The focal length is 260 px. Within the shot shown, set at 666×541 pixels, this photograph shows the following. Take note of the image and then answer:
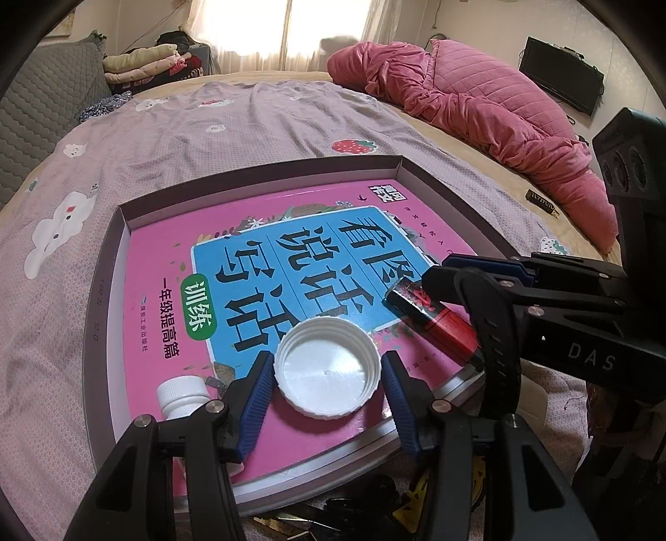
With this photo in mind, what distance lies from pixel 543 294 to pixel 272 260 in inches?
6.31

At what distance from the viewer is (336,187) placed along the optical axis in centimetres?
24.7

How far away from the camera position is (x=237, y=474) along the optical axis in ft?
0.297

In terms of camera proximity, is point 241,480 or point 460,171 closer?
point 241,480

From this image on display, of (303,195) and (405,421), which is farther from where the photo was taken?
(303,195)

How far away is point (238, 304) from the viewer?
0.485 feet

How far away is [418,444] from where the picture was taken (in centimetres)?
6.5

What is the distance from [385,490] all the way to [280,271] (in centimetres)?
14.5

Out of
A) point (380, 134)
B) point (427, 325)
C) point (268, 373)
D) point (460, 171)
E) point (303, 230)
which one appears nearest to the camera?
point (268, 373)

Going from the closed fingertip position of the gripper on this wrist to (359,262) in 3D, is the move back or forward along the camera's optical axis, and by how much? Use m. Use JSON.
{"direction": "forward", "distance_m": 0.052}

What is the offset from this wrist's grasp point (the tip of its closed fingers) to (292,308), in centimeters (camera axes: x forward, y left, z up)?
(2.1, 2.2, 2.5)

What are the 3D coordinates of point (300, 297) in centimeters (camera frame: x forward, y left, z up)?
(15.7, 1.8, -0.4)

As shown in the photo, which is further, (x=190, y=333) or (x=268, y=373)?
(x=190, y=333)

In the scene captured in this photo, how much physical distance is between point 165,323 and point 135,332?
0.023m

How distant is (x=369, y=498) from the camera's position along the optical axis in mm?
95

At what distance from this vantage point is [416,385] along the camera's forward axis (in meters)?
0.090

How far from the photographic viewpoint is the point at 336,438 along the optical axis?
0.109 meters

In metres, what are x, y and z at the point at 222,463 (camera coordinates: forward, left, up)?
(0.056, 0.031, -0.049)

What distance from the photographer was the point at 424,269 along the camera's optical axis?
18.9 cm

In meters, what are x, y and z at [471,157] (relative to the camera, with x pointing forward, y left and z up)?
(0.477, -0.333, 0.316)

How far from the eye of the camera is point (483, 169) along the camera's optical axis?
0.436 m

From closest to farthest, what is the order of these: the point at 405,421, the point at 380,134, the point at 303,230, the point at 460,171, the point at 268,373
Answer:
the point at 405,421
the point at 268,373
the point at 303,230
the point at 460,171
the point at 380,134

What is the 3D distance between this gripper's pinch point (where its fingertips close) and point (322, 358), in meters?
0.011

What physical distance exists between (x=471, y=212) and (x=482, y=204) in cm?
12.7

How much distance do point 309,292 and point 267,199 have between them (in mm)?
113

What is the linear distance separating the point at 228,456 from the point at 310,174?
0.238 m

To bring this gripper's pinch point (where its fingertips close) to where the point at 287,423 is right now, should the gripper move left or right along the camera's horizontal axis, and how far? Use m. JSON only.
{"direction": "left", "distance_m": 0.021}
